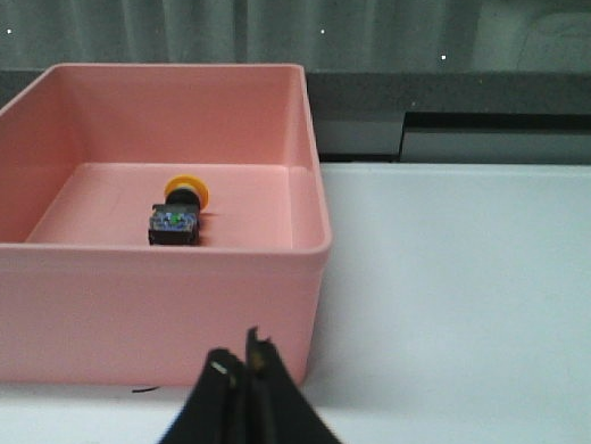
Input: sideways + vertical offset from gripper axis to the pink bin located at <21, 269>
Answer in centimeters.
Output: To center the pink bin located at <21, 269> on the tool axis, the gripper moves 10.9 centimeters left and 4.2 centimeters down.
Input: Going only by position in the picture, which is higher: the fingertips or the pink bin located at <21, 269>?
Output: The pink bin located at <21, 269> is higher in the picture.
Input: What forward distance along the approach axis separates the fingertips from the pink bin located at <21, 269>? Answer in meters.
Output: Around 0.157 meters forward.
